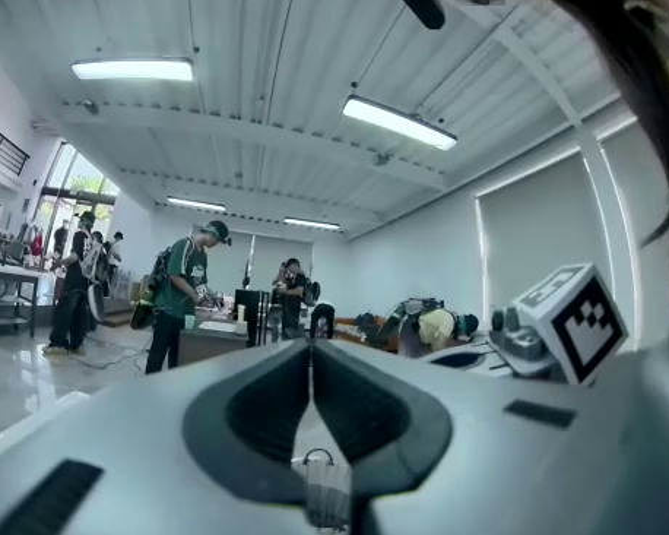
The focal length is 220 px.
Query: What's the straight distance from the spot at x=211, y=342 over to the spot at x=409, y=56? (Unit: centimeters)
Result: ~257 centimeters.
Query: What is the distance between the camera and the spot at x=371, y=60? (Unit: centimeters)
Result: ~127 centimeters.
Query: What's the camera depth reading for the spot at x=173, y=126? (Unit: centimeters)
Result: ~167 centimeters.
Query: checking depth order, the spot at x=190, y=151 or the spot at x=500, y=122 nearer the camera?
Result: The spot at x=500, y=122.
